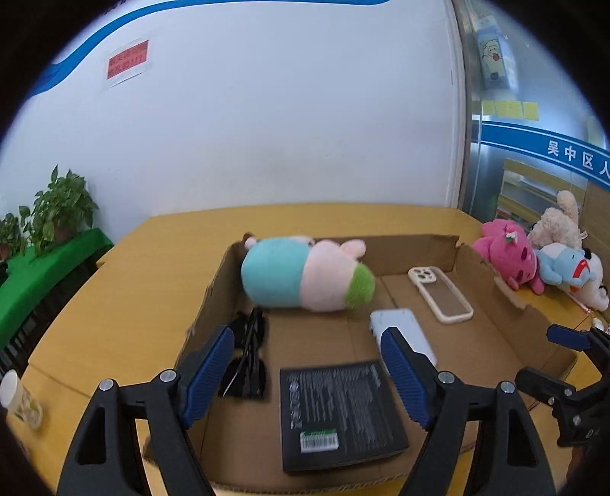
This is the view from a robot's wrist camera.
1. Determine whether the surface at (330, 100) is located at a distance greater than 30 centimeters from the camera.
Yes
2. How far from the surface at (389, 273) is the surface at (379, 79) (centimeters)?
Approximately 73.4 centimeters
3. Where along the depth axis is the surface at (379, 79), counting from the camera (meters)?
Approximately 0.629 meters
